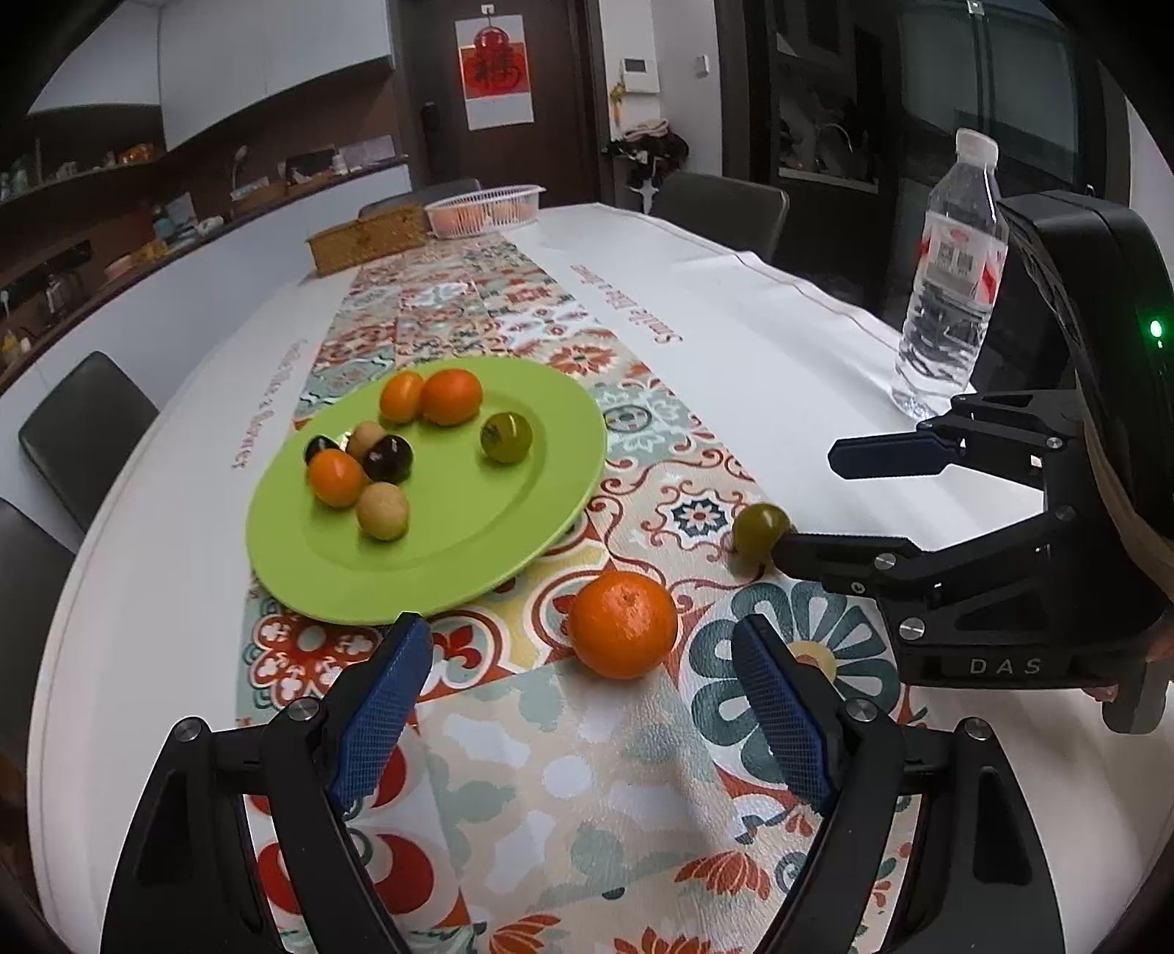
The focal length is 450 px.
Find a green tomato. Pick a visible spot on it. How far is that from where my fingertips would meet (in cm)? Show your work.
Where the fingertips would meet: pixel (581, 616), depth ~ 13.1 cm
Green tomato: pixel (507, 435), depth ~ 23.5 cm
Forward = object depth - fingertip depth = 23.5 - 13.1 = 10.4 cm
Right of the fingertips ~ -3.9 cm
Down from the fingertips ~ -6.8 cm
Distance = sqrt(forward**2 + right**2 + down**2) = sqrt(10.4**2 + (-3.9)**2 + (-6.8)**2) = 13.0 cm
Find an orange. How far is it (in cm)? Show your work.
Pixel: (621, 621)
Edges: (577, 594), (667, 654)
Apparent size = sqrt((667 - 577)**2 + (654 - 594)**2) = 108 px
Real size ~ 3.8 cm
Distance = focal length * real size / apparent size = 450 * 3.8 / 108 = 15.8 cm
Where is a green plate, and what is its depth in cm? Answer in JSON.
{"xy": [483, 518], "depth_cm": 22.1}
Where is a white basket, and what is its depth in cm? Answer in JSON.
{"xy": [462, 216], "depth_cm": 74.6}
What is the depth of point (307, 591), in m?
0.178
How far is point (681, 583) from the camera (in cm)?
19.2
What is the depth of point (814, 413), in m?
0.275
